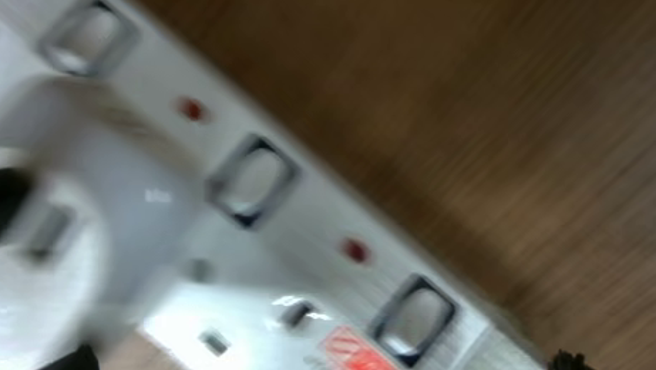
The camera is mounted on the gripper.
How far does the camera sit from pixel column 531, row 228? Roughly 0.131 m from the viewpoint.
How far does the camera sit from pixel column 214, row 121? Roughly 0.117 m from the viewpoint.
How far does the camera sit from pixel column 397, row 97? Roughly 0.131 m from the viewpoint.
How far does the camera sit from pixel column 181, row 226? Roughly 0.097 m from the viewpoint.
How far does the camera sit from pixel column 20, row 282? Roughly 0.088 m from the viewpoint.
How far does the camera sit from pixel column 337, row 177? Roughly 0.130 m from the viewpoint.
